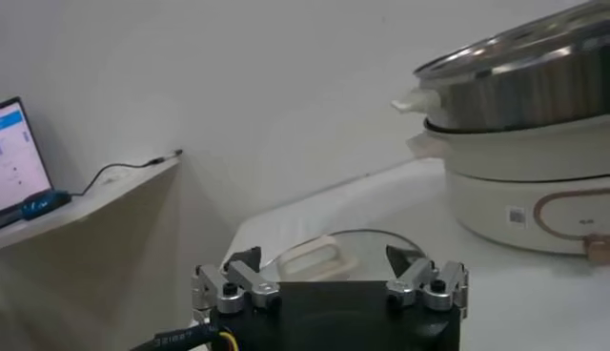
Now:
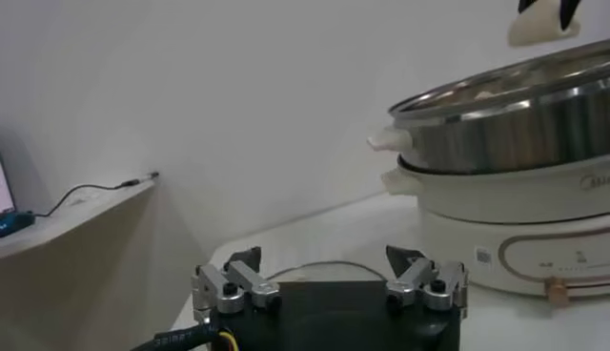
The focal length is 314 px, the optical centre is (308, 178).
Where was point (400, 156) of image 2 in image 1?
[427, 120]
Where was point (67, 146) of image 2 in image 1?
[94, 128]
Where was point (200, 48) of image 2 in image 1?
[216, 21]
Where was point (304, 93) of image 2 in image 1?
[323, 63]
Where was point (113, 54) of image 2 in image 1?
[131, 33]
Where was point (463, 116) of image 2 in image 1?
[495, 70]
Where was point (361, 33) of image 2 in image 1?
out of view
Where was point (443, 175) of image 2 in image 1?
[473, 135]
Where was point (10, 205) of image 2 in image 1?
[47, 186]
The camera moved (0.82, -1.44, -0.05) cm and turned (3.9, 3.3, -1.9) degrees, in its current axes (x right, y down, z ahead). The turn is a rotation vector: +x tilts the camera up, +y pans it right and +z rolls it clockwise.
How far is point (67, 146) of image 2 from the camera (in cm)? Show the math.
Match in image 1: (94, 128)
Lens distortion: small
Without the rotation = (94, 128) rotated by (-3.9, -3.3, 1.9) degrees = (70, 141)
Shift in y = 141 − 146 = -5 px, too small to triangulate
Depth by eye ≈ 73.6 cm
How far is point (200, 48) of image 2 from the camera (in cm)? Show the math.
Match in image 1: (216, 21)
Lens distortion: small
Without the rotation = (216, 21) rotated by (-3.9, -3.3, 1.9) degrees = (204, 41)
Shift in y = 41 − 48 = -7 px, too small to triangulate
Depth by eye ≈ 68.8 cm
